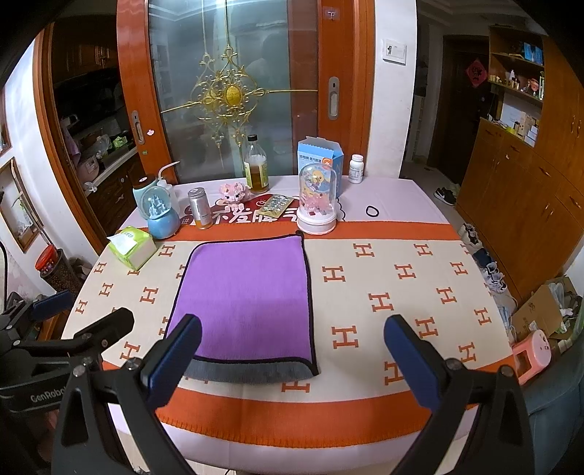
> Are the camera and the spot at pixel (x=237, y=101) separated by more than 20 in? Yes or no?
Yes.
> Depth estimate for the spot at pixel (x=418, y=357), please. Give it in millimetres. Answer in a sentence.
The range from the camera to the spot at pixel (x=418, y=357) is 76 mm.
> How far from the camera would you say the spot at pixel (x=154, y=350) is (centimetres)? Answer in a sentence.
Relative to the camera, the spot at pixel (x=154, y=350) sits at a depth of 7.7 cm.
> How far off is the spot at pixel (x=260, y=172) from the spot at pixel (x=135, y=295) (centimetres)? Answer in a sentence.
The spot at pixel (x=260, y=172) lies at a distance from the spot at pixel (x=135, y=295) of about 51.0 cm.
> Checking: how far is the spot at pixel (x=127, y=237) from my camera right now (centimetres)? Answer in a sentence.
The spot at pixel (x=127, y=237) lies at roughly 49.4 cm from the camera.
